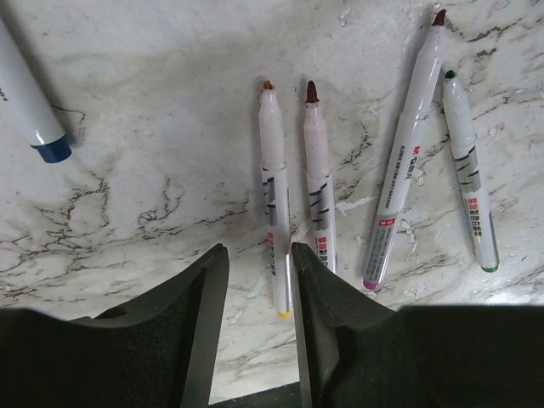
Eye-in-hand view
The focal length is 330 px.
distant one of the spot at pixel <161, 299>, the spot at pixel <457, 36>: The spot at pixel <457, 36>.
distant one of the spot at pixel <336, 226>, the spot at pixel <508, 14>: The spot at pixel <336, 226>.
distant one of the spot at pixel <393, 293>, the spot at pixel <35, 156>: The spot at pixel <393, 293>.
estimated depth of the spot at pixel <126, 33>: 10 centimeters.
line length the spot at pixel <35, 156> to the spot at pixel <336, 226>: 12 centimeters.
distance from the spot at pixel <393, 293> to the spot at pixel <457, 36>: 15 centimeters.
